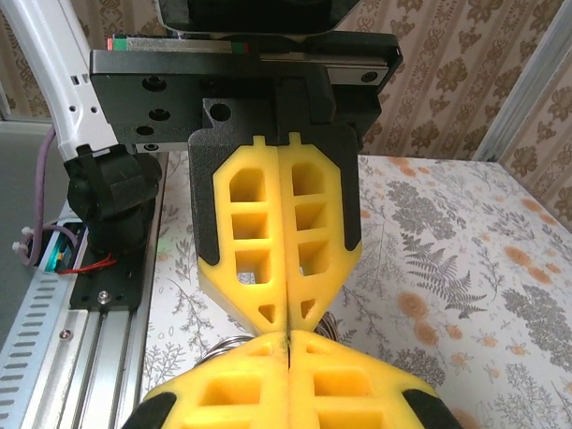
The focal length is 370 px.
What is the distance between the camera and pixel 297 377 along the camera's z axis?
0.068 m

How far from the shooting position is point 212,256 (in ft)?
0.343

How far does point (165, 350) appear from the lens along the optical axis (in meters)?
0.373

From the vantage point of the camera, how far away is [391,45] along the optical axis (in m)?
0.129

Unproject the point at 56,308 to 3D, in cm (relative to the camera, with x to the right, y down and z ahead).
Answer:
(-24.6, 10.1, 38.7)

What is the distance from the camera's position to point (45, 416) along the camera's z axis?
1.026 feet

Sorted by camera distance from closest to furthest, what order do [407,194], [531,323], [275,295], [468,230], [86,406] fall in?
[275,295]
[86,406]
[531,323]
[468,230]
[407,194]

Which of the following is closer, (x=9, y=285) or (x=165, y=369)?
(x=165, y=369)

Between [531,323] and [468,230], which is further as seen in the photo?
[468,230]

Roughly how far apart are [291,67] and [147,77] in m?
0.044

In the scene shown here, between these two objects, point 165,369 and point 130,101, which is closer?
point 130,101

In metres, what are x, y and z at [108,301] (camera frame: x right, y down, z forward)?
(-0.194, 0.095, 0.396)

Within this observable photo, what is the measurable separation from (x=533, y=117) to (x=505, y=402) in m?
0.637

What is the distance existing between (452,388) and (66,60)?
515 mm

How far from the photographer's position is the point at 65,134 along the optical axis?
0.343 metres

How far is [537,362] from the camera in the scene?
0.437 meters

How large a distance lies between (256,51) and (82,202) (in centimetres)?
31.8

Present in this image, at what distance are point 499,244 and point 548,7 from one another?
0.465m

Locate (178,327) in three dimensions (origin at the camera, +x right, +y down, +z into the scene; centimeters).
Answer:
(-11.7, 12.2, 39.5)

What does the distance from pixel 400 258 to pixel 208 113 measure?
47.2 centimetres

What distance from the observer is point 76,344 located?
362 mm

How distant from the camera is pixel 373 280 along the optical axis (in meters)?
0.492

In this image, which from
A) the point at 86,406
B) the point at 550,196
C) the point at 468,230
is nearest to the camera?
the point at 86,406
